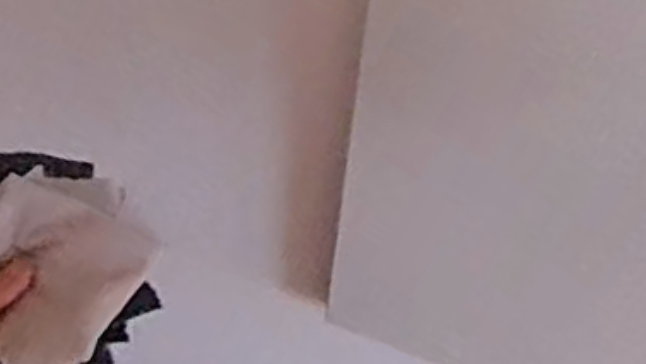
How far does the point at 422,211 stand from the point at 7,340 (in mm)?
228

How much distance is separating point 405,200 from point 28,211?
200 mm

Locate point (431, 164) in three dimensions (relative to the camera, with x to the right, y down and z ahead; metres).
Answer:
(0.057, -0.009, 0.503)

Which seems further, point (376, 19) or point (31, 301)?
point (31, 301)

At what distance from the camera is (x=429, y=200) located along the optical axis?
524 millimetres

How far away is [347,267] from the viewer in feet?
1.957

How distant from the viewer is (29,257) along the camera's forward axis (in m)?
0.496

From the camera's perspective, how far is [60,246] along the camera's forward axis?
498mm

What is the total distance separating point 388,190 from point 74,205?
6.61 inches

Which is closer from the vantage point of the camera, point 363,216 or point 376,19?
point 376,19

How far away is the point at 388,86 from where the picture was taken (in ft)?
1.539

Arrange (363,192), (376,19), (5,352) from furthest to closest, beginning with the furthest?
(363,192)
(5,352)
(376,19)

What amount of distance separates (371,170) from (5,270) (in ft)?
0.645

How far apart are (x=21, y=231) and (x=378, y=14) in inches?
8.46

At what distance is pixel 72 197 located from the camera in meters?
0.500

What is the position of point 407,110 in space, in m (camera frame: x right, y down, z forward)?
(0.042, -0.036, 0.479)

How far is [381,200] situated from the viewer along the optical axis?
0.538 m

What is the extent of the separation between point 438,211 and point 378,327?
138mm

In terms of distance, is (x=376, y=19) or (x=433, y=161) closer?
(x=376, y=19)

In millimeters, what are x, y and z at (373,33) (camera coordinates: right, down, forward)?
(23, -68, 443)

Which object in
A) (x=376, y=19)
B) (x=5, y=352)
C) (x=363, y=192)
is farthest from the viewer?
(x=363, y=192)

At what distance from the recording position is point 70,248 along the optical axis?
498mm

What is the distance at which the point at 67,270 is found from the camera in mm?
496
